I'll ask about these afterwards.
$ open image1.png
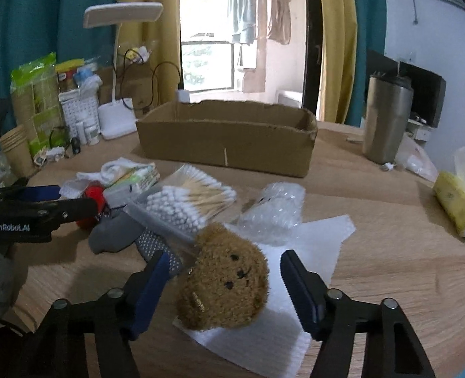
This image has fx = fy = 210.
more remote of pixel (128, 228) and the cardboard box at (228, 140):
the cardboard box at (228, 140)
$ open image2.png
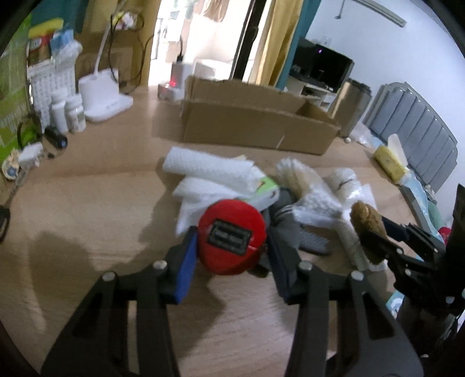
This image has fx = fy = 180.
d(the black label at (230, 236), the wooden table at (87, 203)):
0.156 m
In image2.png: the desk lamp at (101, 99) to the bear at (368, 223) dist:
0.446 m
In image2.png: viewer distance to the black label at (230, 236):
0.097 m
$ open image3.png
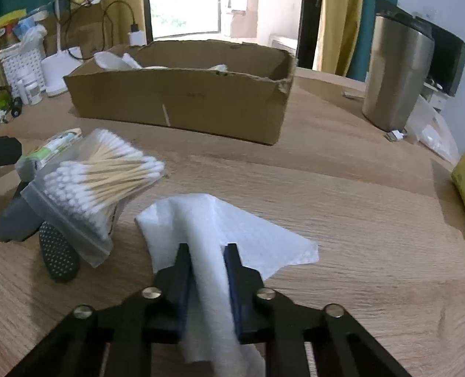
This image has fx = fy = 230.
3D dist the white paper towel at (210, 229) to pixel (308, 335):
0.071 m
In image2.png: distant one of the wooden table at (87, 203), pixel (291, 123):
pixel (291, 123)
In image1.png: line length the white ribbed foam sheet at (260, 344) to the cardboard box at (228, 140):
0.220 m
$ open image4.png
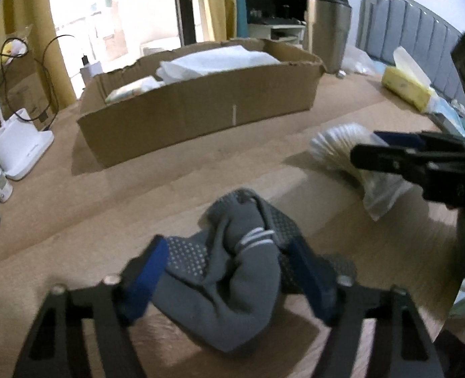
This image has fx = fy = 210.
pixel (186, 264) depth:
0.113 m
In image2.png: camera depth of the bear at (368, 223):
0.141 m
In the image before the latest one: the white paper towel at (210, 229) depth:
0.115 m
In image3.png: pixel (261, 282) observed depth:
0.089 m
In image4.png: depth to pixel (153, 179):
0.171 m
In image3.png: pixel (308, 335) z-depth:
0.064 m
